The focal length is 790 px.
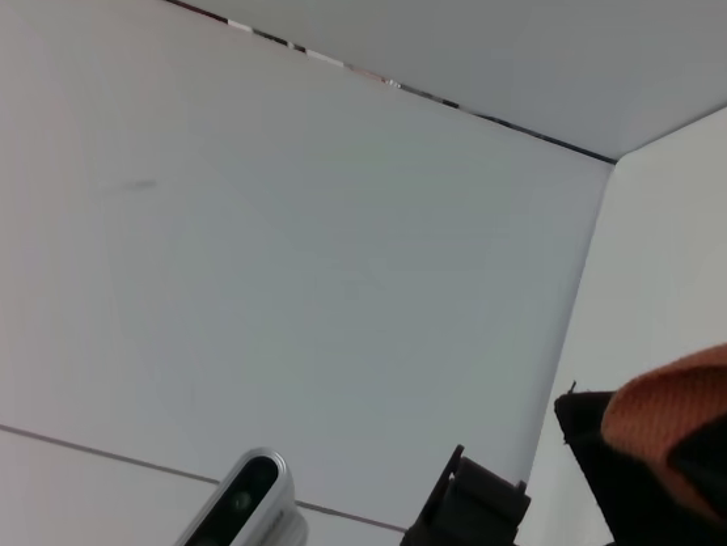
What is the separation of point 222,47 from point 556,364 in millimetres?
430

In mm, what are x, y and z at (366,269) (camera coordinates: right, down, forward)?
(2, -4, 739)

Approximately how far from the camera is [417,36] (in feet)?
2.103

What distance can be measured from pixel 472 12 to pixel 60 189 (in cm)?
38.1

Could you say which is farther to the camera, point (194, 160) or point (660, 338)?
point (194, 160)

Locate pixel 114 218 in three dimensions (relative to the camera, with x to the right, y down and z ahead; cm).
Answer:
(-21.7, -4.8, 70.8)

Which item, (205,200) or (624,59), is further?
(205,200)

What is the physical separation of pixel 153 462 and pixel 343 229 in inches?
10.46

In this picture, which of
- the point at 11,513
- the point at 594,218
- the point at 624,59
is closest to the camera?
the point at 624,59

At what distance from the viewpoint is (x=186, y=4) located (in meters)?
0.721

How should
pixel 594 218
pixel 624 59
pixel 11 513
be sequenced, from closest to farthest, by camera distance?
pixel 624 59 → pixel 11 513 → pixel 594 218

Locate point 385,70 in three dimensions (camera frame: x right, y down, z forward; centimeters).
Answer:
(2.0, -18.5, 72.4)

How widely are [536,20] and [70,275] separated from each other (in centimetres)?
43.9

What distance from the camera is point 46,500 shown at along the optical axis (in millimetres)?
687

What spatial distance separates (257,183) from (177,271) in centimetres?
10.6

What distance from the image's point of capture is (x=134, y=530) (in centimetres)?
69.6

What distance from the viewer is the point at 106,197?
2.323 feet

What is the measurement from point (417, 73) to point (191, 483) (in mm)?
414

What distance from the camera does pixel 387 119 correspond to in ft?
2.449

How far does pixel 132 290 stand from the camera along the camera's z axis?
70.7 centimetres

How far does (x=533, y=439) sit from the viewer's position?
2.478 ft

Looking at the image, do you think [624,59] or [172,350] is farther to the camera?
[172,350]

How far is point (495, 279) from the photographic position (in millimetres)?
757
